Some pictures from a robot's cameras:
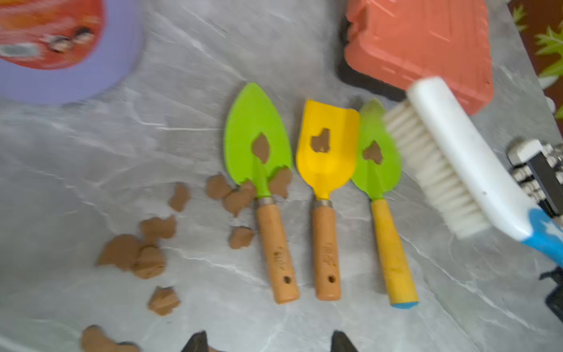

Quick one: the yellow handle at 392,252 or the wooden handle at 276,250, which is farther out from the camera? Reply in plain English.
Between the yellow handle at 392,252 and the wooden handle at 276,250, the one that lies farther from the camera is the yellow handle.
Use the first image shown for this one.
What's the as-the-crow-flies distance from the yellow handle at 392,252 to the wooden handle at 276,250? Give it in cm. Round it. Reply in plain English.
The segment joining the yellow handle at 392,252 and the wooden handle at 276,250 has a length of 12 cm.
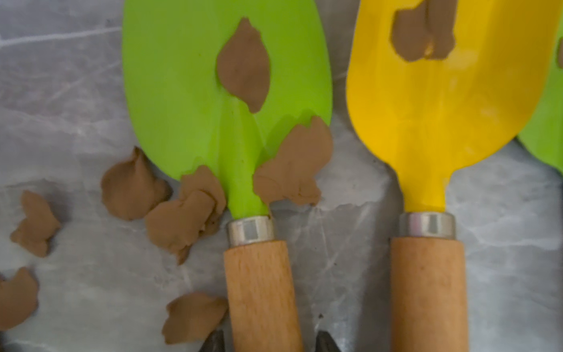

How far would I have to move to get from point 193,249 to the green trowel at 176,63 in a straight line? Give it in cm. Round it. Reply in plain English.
Measured point to point, point 193,249 and the green trowel at 176,63 are 6 cm apart.
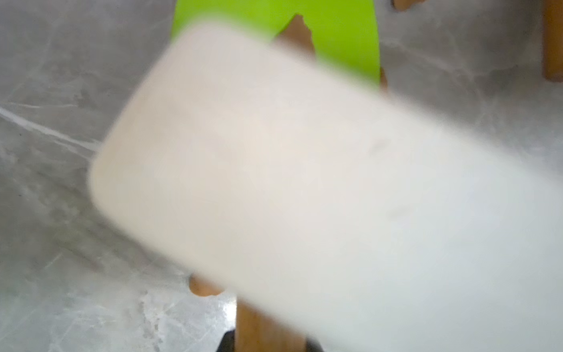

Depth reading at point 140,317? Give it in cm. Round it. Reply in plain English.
Point 140,317 lies at roughly 15 cm from the camera.
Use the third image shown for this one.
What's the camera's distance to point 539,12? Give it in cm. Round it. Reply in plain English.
By my estimate, point 539,12 is 17 cm from the camera.
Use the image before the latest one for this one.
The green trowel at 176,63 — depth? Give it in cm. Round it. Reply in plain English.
The camera is separated from the green trowel at 176,63 by 10 cm.
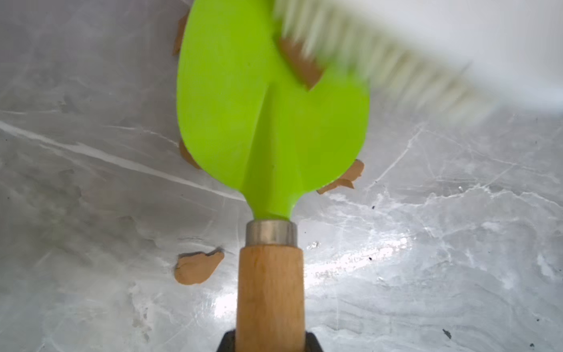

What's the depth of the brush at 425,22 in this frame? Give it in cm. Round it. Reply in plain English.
The estimated depth of the brush at 425,22 from the camera is 7 cm.
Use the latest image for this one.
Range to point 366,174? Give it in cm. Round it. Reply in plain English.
Point 366,174 has a depth from the camera of 18 cm.
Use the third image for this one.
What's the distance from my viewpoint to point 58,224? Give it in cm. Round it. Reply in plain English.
The range from the camera to point 58,224 is 14 cm.
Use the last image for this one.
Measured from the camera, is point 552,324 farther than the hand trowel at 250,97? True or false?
true
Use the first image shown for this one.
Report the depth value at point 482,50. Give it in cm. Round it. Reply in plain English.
Point 482,50 lies at roughly 36 cm from the camera.
